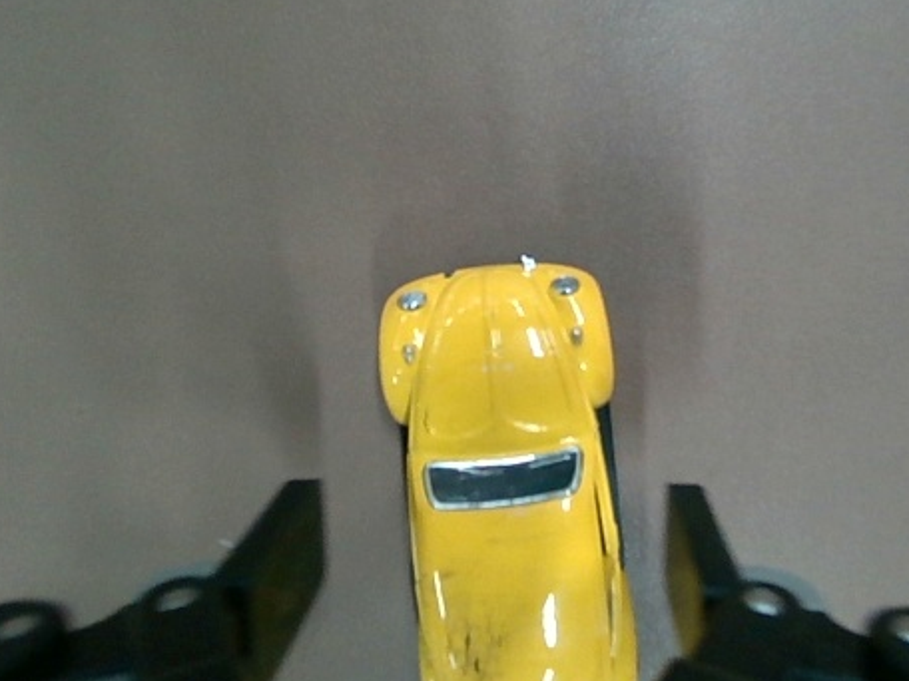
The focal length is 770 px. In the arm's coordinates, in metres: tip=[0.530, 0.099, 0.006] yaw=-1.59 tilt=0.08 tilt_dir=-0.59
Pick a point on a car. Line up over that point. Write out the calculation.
Car: pixel (507, 500)
Where the gripper would land: (500, 514)
Offset right in the image ~ 0.002 m
Offset up in the image ~ 0.013 m
Image right, in the arm's axes = (cos(yaw), sin(yaw)) = (cos(-1.59), sin(-1.59)) = (-0.019, -1.000)
Image up, in the arm's axes = (-sin(yaw), cos(yaw)) = (1.000, -0.019)
Move = offset right * image right + offset up * image up = 0.002 * (-0.019, -1.000) + 0.013 * (1.000, -0.019) = (0.013, -0.002) m
Target = tip + move = (0.530, 0.099) + (0.013, -0.002) = (0.543, 0.097) m
Distance to move = sqrt(0.013**2 + (-0.002)**2) = 0.013 m
Lined up before the move (within 0.02 m)? 0.013 < 0.02, so yes
